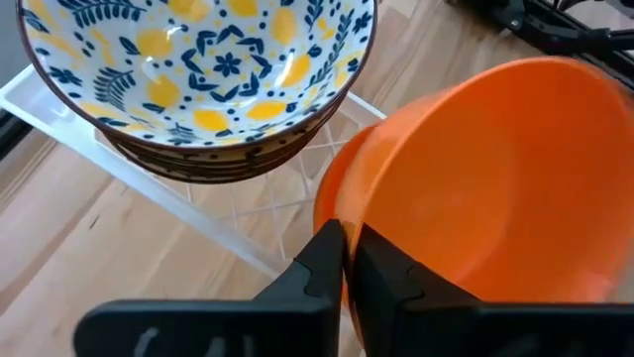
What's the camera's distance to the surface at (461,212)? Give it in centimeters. ~15.1 cm
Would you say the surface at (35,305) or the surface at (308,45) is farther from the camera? the surface at (35,305)
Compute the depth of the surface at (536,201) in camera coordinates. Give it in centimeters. ~14.9 cm
